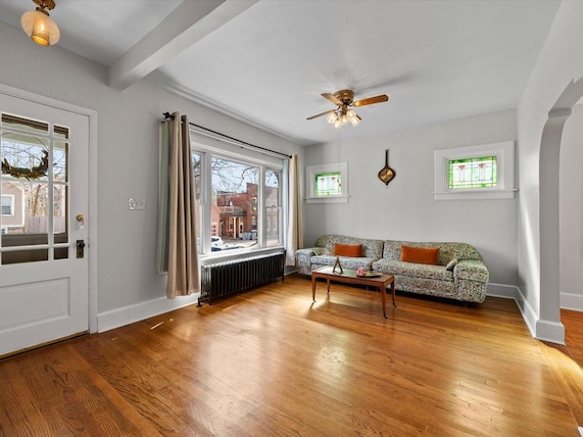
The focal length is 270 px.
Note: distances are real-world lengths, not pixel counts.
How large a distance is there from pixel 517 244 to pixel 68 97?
5792 millimetres

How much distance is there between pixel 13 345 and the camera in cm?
225

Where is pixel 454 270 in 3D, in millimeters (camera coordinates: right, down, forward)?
(2174, 687, 3717)

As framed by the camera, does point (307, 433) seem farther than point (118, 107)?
No

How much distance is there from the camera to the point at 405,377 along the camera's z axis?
6.76 ft

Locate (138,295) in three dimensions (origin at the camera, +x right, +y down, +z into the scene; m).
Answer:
(-1.76, 0.88, 3.09)

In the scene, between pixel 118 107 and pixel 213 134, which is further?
pixel 213 134

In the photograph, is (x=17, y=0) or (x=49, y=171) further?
(x=49, y=171)

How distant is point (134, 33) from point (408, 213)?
4.53 meters

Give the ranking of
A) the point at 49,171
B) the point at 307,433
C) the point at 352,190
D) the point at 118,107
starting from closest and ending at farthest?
the point at 307,433
the point at 49,171
the point at 118,107
the point at 352,190

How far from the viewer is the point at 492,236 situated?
4.23 metres

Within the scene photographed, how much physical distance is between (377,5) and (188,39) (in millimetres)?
1432

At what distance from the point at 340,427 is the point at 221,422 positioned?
0.69m

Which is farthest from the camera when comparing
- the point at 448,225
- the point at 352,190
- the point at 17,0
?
the point at 352,190

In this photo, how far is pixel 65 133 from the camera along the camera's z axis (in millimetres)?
2557

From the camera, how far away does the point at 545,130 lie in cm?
252

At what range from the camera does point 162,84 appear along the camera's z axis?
10.6 ft

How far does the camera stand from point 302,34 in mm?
2329

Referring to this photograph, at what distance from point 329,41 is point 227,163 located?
8.19ft

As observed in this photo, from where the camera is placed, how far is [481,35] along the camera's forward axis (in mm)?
2383

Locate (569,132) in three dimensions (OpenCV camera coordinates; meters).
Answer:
(3.56, -1.11, 3.62)

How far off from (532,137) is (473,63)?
1.02 m

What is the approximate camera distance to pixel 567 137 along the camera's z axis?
11.9 ft
